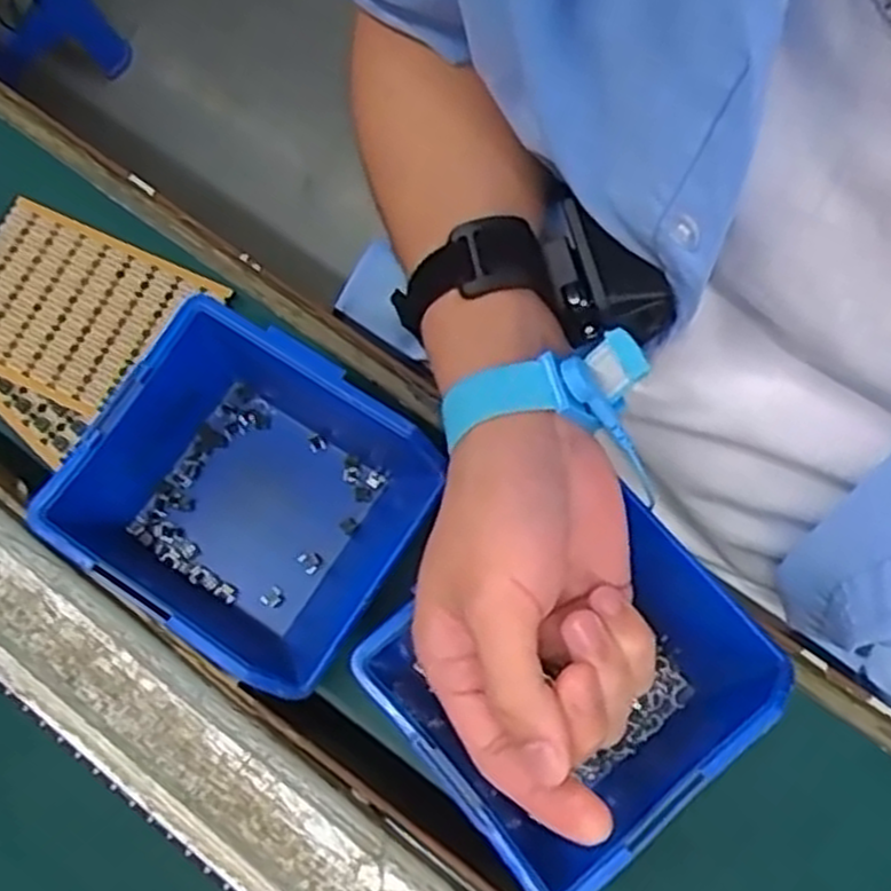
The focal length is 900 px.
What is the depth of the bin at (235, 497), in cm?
39.1
